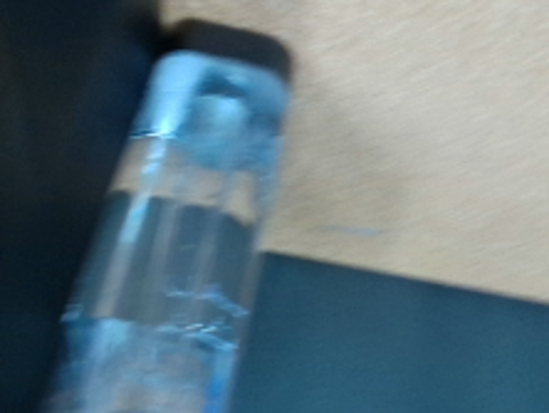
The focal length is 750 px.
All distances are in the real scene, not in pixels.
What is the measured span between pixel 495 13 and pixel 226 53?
0.489 ft

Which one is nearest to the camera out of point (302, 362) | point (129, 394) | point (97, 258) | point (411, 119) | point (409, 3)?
point (129, 394)

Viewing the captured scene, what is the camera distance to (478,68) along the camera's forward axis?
1.447ft

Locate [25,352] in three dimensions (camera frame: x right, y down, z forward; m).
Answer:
(-0.092, 0.054, 0.280)

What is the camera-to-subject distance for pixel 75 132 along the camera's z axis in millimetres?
305

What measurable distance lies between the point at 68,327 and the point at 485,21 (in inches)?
10.68

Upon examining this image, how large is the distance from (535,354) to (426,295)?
92mm

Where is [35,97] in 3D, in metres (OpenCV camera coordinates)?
(-0.091, -0.042, 0.295)

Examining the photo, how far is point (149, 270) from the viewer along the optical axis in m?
0.350

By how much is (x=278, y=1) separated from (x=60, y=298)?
0.693ft

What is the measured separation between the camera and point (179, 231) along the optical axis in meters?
0.369

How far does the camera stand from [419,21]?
1.389 feet

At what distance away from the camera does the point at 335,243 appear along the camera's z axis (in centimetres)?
58.6

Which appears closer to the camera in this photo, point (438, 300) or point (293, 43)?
point (293, 43)

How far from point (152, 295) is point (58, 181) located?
0.250ft

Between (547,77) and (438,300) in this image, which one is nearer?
(547,77)

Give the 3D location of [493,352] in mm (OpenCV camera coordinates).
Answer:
(167, 111, 572)

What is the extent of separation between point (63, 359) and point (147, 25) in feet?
0.598

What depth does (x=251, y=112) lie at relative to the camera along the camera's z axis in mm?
432

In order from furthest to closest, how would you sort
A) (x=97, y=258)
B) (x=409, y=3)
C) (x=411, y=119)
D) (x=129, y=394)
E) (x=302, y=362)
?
(x=302, y=362) → (x=411, y=119) → (x=409, y=3) → (x=97, y=258) → (x=129, y=394)

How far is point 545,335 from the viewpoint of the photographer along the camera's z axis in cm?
58.5

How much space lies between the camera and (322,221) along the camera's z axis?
1.865ft
